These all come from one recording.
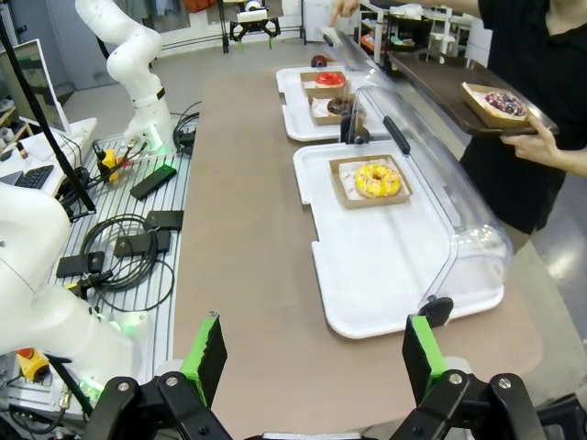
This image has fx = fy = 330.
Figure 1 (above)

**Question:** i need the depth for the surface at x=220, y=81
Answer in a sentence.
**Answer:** It's 109.8 cm away.

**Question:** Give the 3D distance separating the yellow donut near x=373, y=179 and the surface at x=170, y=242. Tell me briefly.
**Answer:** Roughly 50.7 cm.

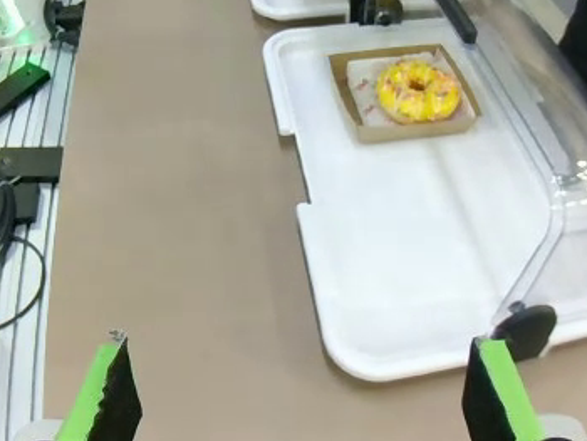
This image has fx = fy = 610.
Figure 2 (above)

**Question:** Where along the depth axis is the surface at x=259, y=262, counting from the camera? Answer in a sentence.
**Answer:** That's 55.4 cm.

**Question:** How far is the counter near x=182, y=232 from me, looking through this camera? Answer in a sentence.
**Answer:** It's about 57.6 cm away.

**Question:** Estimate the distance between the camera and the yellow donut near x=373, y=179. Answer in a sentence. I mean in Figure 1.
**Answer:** The camera is 65.4 cm from the yellow donut near x=373, y=179.

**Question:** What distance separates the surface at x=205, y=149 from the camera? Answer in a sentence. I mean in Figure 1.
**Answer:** That's 81.2 cm.

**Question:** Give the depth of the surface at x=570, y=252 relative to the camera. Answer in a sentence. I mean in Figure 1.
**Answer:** It's about 159.2 cm away.

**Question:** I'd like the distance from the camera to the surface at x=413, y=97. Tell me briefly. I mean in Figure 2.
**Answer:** 64.4 cm or so.

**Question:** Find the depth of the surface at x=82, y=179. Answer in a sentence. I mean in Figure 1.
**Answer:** The camera is 92.2 cm from the surface at x=82, y=179.

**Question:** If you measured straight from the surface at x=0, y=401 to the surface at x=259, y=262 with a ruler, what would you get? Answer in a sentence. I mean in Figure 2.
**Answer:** It comes to 34.5 cm.

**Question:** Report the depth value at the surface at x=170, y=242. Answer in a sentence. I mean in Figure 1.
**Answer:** I'd estimate 78.8 cm.

